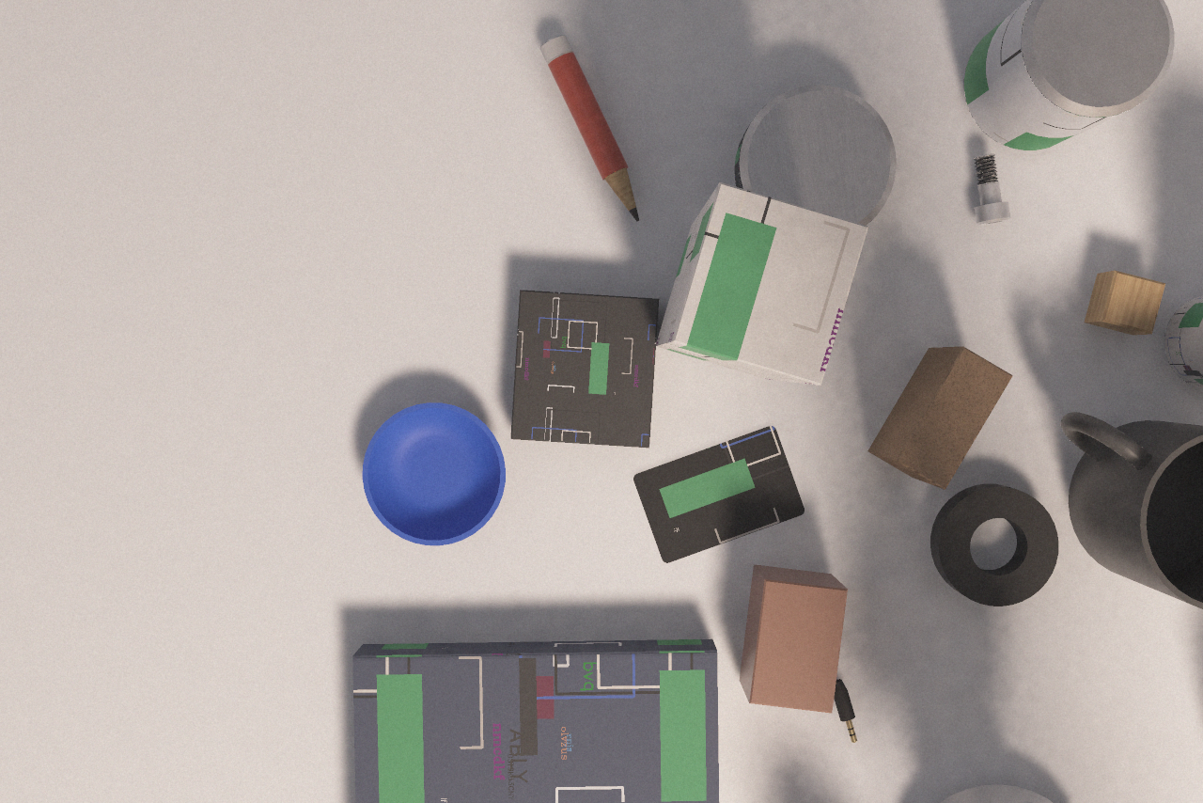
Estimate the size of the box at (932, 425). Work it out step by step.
True size ≈ 7.1 cm
Edge pixels: (905, 472), (975, 353)
Size in pixels = sqrt((975 - 905)^2 + (472 - 353)^2) = 138 px
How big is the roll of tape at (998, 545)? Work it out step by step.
True size ≈ 7.0 cm
Edge pixels: (940, 511), (1049, 576)
Size in pixels = sqrt((1049 - 940)^2 + (576 - 511)^2) = 127 px
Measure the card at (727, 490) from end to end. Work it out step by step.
True size ≈ 8.6 cm
Edge pixels: (647, 520), (790, 468)
Size in pixels = sqrt((790 - 647)^2 + (520 - 468)^2) = 152 px
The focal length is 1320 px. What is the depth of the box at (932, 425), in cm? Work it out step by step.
Distance = focal length * true size / size in pixels = 1320 * 7.1 / 138 = 67.9 cm
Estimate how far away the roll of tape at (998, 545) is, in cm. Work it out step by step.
Distance = focal length * true size / size in pixels = 1320 * 7.0 / 127 = 72.8 cm
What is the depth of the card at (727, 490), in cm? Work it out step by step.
Distance = focal length * true size / size in pixels = 1320 * 8.6 / 152 = 74.7 cm
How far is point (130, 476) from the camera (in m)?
0.752
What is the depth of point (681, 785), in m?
0.727
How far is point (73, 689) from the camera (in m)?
0.756
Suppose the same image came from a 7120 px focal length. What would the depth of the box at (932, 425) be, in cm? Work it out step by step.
Distance = focal length * true size / size in pixels = 7120 * 7.1 / 138 = 366.3 cm
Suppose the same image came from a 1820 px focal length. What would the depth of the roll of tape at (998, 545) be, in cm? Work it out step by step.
Distance = focal length * true size / size in pixels = 1820 * 7.0 / 127 = 100.3 cm
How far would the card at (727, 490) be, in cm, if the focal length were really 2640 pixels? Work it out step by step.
Distance = focal length * true size / size in pixels = 2640 * 8.6 / 152 = 149.4 cm
